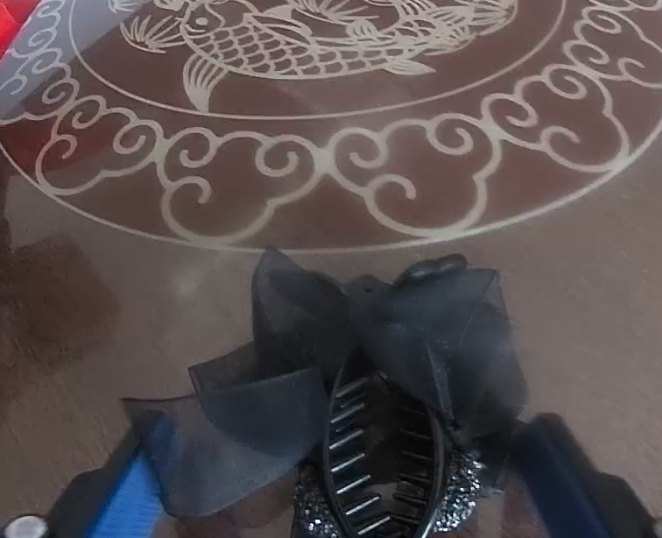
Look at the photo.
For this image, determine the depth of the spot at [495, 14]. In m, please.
Close to 0.198 m.
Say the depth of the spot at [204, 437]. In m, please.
Depth: 0.089 m.
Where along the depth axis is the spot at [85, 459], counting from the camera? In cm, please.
12.7 cm.
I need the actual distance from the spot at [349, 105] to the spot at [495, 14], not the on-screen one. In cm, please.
Just about 8.2 cm.
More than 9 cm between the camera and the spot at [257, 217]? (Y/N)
Y.
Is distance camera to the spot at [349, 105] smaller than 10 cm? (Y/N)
N.
